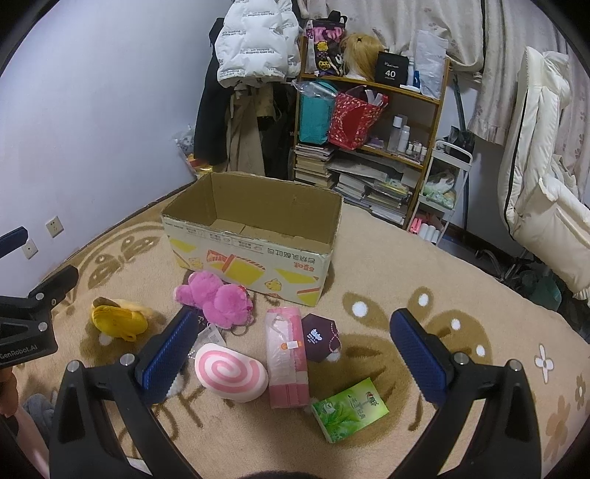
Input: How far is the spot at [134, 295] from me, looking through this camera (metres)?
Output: 0.301m.
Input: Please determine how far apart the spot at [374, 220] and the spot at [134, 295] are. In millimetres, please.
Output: 523mm.
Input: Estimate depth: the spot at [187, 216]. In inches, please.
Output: 13.7in.
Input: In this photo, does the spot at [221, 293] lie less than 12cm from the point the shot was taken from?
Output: No.
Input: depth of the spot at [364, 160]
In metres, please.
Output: 1.089m.
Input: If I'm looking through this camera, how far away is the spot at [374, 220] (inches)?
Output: 20.4in.
